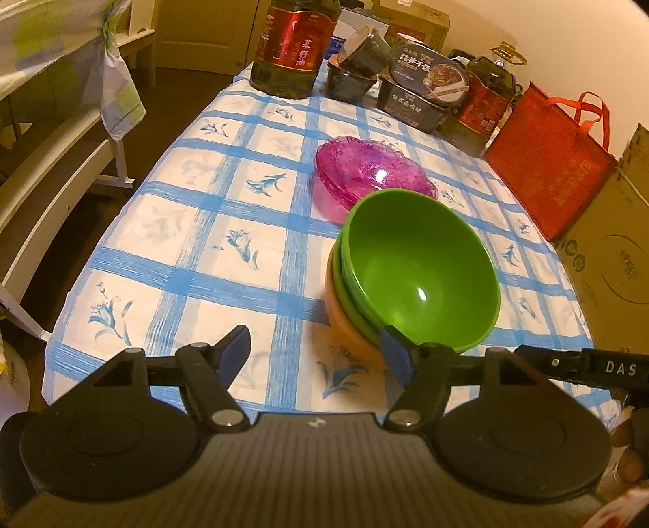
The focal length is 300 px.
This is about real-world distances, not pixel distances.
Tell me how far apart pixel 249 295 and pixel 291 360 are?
3.01 inches

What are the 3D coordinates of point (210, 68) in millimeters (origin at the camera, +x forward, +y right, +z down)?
(1710, -737, -1306)

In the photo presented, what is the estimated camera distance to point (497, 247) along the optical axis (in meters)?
0.48

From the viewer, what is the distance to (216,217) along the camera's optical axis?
33.9 cm

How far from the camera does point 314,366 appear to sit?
264mm

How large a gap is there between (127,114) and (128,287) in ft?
2.36

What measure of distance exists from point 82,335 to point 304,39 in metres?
0.64

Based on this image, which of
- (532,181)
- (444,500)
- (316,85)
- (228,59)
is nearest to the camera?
(444,500)

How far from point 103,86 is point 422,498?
94.5cm

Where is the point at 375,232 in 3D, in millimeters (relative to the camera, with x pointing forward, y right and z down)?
(274, 55, -23)

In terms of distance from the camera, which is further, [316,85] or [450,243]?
[316,85]

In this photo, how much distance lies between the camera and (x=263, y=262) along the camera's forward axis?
0.32 m

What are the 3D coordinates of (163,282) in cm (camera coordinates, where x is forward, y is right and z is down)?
(26.8, -15.0, 2.5)

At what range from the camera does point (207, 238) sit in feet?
1.04

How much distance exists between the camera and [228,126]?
18.54 inches

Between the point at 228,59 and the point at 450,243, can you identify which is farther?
the point at 228,59

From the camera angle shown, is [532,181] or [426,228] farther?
[532,181]

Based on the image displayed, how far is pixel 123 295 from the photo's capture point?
245 mm

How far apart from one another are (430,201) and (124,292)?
30.4cm

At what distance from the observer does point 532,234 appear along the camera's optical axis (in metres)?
0.56

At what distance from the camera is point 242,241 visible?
12.95 inches

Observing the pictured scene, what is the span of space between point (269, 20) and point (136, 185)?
2.535 ft

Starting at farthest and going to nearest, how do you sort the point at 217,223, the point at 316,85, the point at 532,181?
the point at 316,85
the point at 532,181
the point at 217,223
